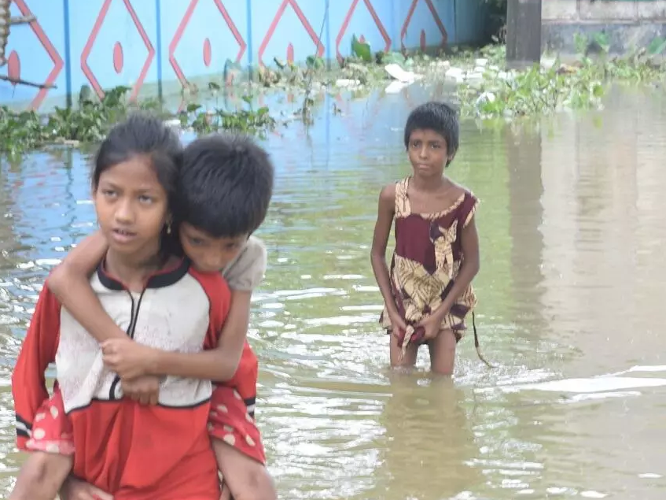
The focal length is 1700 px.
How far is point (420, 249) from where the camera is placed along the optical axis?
635cm

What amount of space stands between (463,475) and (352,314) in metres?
2.48

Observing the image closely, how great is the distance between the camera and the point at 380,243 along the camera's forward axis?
6.37m

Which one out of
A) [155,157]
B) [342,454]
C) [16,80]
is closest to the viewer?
[155,157]

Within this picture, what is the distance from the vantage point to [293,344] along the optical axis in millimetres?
6935

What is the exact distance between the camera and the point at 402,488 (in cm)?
498

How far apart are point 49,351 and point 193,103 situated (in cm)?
1370

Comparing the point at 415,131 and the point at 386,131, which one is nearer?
the point at 415,131

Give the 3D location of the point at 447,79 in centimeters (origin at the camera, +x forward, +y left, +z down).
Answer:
(2379, -159, -238)

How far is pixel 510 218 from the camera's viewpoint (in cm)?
1019

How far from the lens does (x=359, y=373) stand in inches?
255

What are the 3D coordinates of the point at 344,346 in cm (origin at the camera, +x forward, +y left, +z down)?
(692, -5, 39)

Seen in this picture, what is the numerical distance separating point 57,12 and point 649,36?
974 cm

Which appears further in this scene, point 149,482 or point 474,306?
point 474,306

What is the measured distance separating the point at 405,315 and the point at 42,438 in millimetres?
3138

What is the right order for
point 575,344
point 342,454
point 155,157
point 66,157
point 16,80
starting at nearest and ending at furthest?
1. point 155,157
2. point 342,454
3. point 575,344
4. point 66,157
5. point 16,80

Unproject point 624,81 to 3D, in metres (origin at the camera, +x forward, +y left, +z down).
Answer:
(22.23, -3.81, -2.20)

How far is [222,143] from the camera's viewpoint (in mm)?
3248

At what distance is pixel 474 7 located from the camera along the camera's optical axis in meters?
33.0

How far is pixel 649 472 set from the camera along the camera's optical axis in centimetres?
497

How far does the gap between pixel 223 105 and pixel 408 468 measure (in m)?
14.4

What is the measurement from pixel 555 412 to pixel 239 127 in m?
10.3
